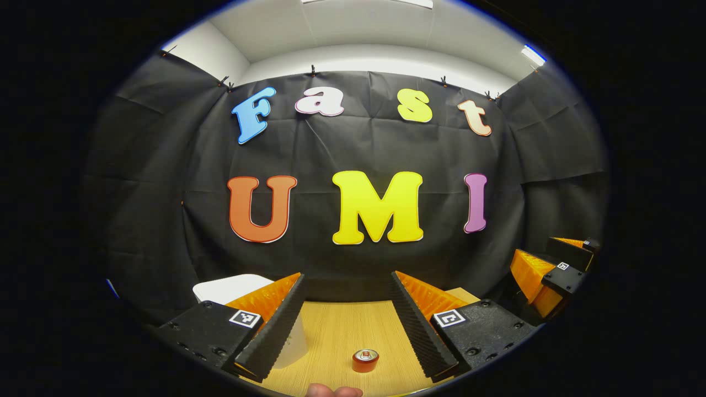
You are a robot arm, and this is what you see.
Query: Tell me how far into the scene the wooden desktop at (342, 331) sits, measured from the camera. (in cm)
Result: Around 46.2 cm
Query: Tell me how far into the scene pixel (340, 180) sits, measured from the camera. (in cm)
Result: Around 64.3 cm
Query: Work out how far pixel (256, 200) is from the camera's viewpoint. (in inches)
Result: Around 24.7 in
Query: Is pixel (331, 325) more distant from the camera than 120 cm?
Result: No
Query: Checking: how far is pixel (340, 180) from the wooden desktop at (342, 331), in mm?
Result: Around 632 mm
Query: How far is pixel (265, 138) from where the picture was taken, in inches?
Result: Around 25.9 in
